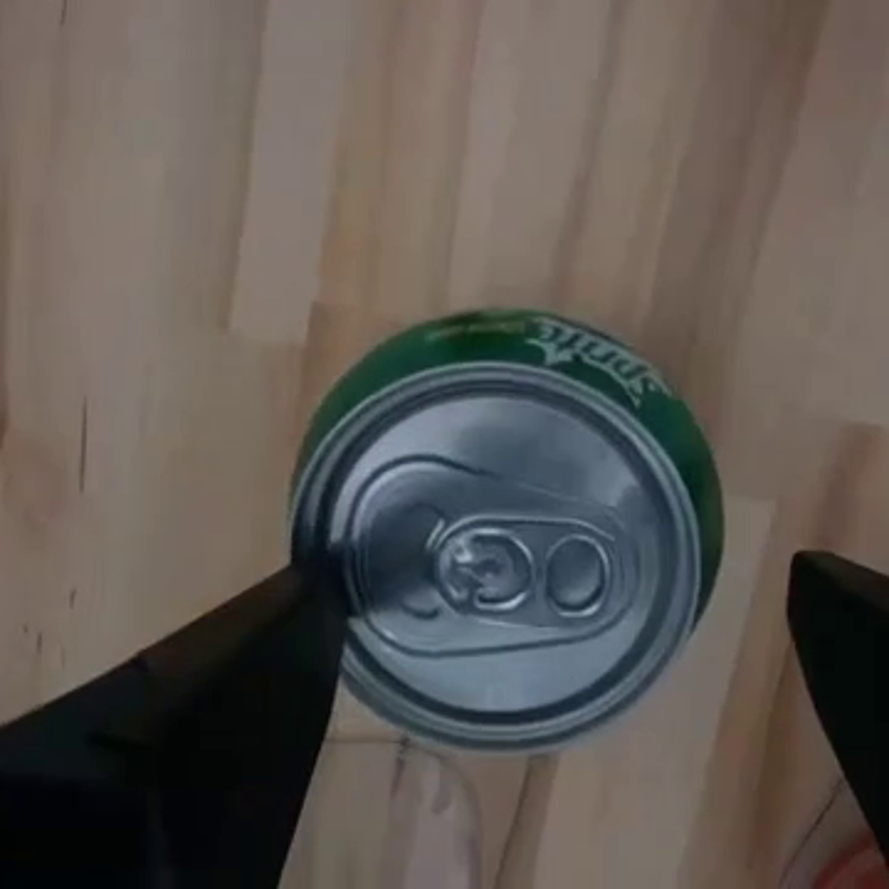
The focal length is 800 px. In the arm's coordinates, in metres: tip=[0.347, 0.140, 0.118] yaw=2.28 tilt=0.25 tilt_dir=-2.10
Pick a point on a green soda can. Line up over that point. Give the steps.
Green soda can: at (505, 549)
Going straight down, the gripper lands at: (558, 591)
Error right in the image ≈ -0.007 m
Error up in the image ≈ 0.007 m
Image right, in the arm's axes = (cos(yaw), sin(yaw)) = (cos(2.28), sin(2.28)) = (-0.651, 0.759)
Image up, in the arm's axes = (-sin(yaw), cos(yaw)) = (-0.759, -0.651)
Move = error right × image right + error up × image up = -0.007 × (-0.651, 0.759) + 0.007 × (-0.759, -0.651) = (-0.001, -0.010) m
Goal = tip + move = (0.347, 0.140) + (-0.001, -0.010) = (0.346, 0.130) m
Distance to move = √((-0.001)² + (-0.010)²) = 0.010 m
Lined up to begin with (within 0.02 m)? 0.010 < 0.02, so yes
